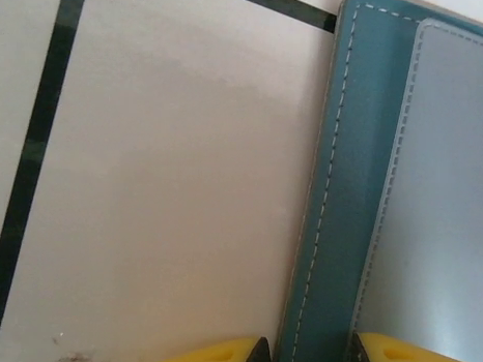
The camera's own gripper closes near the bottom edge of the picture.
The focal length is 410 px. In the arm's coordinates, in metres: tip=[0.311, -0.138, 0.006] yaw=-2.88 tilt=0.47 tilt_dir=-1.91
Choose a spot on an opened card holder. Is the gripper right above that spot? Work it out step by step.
Opened card holder: pixel (329, 210)
Going straight down, the gripper lands at: (306, 351)
Error right in the picture ~ 0.004 m
Error up in the picture ~ 0.033 m
Picture right, in the arm's axes = (cos(yaw), sin(yaw)) = (cos(-2.88), sin(-2.88)) = (-0.966, -0.259)
Picture up, in the arm's axes = (-sin(yaw), cos(yaw)) = (0.259, -0.966)
Move = error right * picture right + error up * picture up = 0.004 * (-0.966, -0.259) + 0.033 * (0.259, -0.966) = (0.005, -0.033) m
New position = tip + move = (0.311, -0.138) + (0.005, -0.033) = (0.316, -0.171) m
Length of the move = sqrt(0.005**2 + (-0.033)**2) = 0.033 m
Lined up (within 0.02 m)? 0.033 >= 0.02, so no
